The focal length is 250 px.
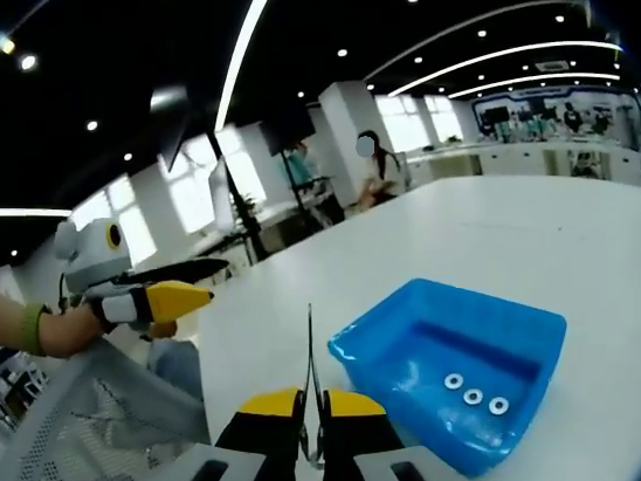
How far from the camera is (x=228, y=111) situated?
11.817ft

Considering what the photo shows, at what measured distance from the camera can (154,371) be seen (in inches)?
22.98

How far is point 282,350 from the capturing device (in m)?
0.289

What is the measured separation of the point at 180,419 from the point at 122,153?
166.78 inches

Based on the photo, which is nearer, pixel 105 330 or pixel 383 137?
pixel 105 330

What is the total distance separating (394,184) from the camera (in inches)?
87.43

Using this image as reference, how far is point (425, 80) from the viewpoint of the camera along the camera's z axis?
4.228m

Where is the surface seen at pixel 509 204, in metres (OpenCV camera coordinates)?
(0.477, -0.108, 0.489)

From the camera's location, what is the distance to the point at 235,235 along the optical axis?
0.737 metres

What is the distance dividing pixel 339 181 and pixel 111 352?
15.339ft

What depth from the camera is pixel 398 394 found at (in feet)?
0.431

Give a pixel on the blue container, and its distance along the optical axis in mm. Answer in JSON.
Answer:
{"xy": [482, 342], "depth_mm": 174}

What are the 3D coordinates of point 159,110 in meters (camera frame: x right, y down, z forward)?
(-0.633, -0.553, 0.746)

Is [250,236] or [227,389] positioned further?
[250,236]

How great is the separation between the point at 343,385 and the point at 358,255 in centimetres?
33.3

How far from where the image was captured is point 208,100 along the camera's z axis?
9.555 feet

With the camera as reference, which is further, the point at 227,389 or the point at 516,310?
the point at 227,389

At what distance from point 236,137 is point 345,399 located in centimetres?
463.8
